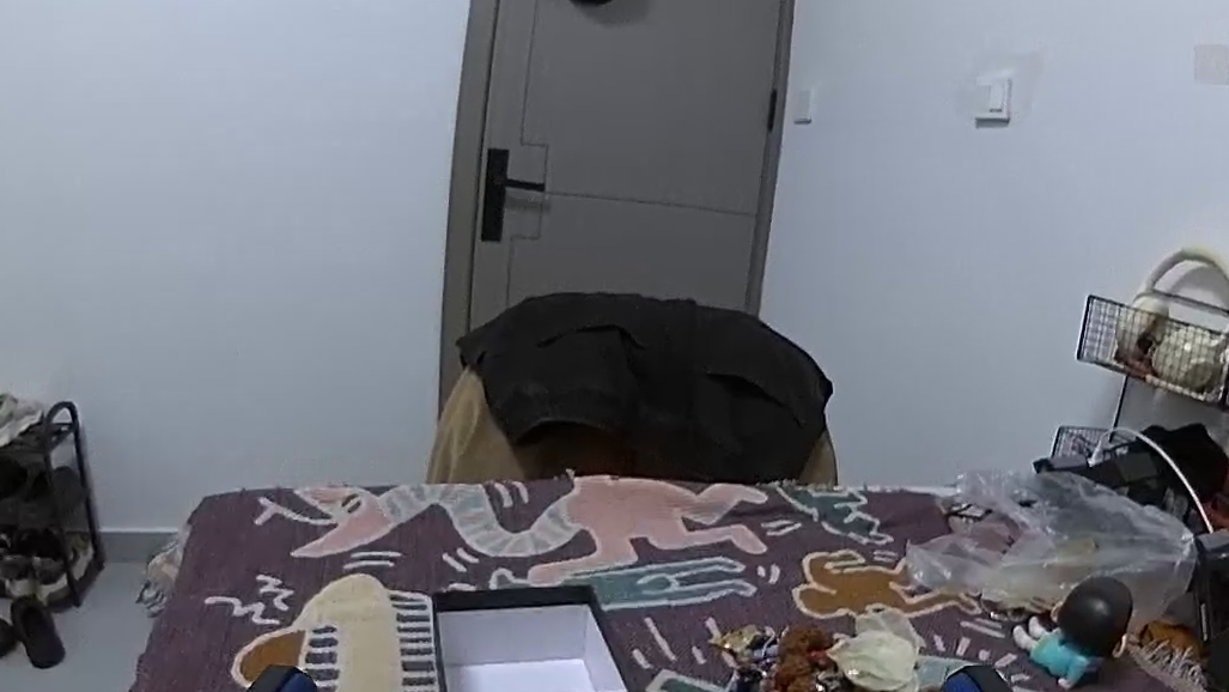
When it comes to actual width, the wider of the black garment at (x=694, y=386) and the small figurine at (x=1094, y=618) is the black garment.
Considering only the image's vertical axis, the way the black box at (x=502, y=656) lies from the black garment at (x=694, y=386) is down.
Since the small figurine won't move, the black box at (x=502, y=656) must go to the right in the image to meet it.
